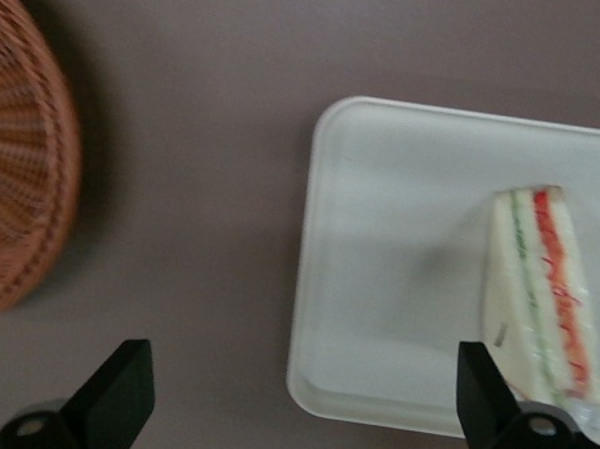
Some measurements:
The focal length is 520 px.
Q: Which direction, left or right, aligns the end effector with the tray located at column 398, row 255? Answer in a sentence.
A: Compared with the jaws, the tray located at column 398, row 255 is off to the right.
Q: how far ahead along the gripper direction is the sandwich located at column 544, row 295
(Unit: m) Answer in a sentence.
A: The approach depth from the fingertips to the sandwich located at column 544, row 295 is about 0.161 m.
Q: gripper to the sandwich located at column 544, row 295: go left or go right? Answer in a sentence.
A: To line up with the sandwich located at column 544, row 295, the gripper must shift right.
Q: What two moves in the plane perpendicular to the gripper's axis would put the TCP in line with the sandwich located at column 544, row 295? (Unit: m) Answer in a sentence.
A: The sideways and vertical offset from the gripper's axis to the sandwich located at column 544, row 295 is 0.139 m right and 0.048 m down.
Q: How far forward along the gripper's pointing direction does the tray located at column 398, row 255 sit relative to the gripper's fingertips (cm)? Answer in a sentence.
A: Projected onto the approach axis, the distance from the fingertips to the tray located at column 398, row 255 comes to 22.8 cm.
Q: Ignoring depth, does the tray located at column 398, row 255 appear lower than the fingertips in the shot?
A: No.
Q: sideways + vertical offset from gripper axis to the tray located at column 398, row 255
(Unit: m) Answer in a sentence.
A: The in-plane displacement from the gripper axis to the tray located at column 398, row 255 amounts to 0.052 m right and 0.042 m down.
